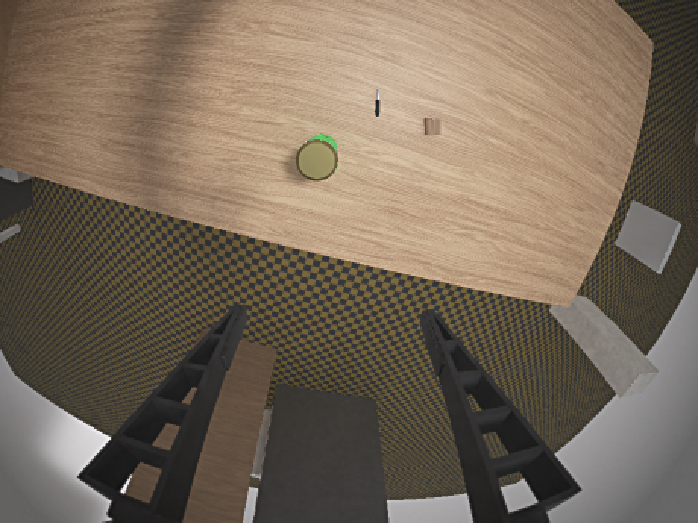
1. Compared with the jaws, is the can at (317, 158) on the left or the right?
left
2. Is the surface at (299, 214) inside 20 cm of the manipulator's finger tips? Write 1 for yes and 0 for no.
0
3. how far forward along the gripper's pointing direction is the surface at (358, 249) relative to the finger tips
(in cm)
40.0 cm
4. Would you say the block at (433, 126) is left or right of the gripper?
right
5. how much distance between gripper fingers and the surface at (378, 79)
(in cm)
43.4 cm
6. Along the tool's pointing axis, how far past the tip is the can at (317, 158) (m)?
0.271 m
